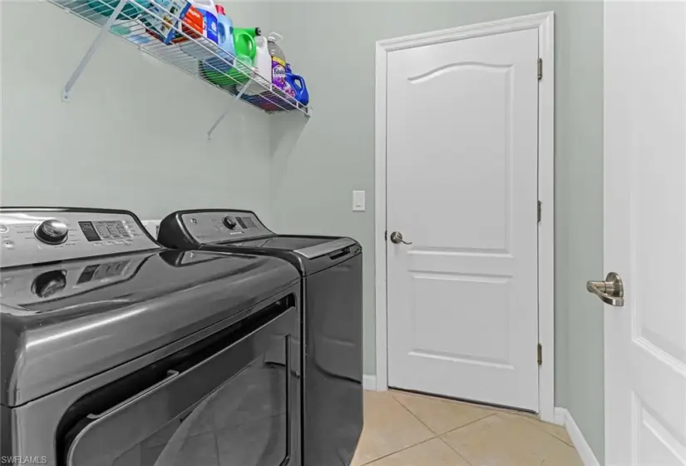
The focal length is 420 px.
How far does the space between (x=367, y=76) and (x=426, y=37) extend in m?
0.38

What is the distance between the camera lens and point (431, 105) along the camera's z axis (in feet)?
7.57

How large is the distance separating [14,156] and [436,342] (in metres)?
2.02

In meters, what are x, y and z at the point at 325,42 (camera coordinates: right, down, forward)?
(-0.10, -1.14, 2.48)

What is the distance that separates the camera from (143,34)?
1415 mm

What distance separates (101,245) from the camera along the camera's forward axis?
1.08 m

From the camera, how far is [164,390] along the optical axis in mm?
617

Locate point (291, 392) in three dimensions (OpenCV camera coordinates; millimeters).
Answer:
(-132, 408, 1067)

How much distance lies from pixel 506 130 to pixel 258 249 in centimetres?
155

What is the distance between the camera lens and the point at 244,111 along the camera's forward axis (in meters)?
2.27

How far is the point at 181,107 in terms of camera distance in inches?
70.0

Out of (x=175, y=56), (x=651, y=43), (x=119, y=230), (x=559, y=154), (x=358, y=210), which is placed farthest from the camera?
(x=358, y=210)

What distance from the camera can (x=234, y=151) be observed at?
2.18 metres

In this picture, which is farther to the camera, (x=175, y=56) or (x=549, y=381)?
(x=549, y=381)

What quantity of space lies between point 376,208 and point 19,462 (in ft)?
6.80

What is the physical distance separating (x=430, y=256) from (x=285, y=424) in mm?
1461

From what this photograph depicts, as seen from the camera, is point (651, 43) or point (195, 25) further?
point (195, 25)

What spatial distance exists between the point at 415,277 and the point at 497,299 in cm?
45

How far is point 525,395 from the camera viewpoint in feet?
7.07

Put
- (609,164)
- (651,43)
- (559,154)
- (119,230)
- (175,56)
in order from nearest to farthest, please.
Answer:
(651,43) < (609,164) < (119,230) < (175,56) < (559,154)

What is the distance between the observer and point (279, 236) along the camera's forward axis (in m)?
1.77

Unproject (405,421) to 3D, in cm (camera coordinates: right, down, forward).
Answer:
(31, 93, 207)

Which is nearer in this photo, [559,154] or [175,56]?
[175,56]
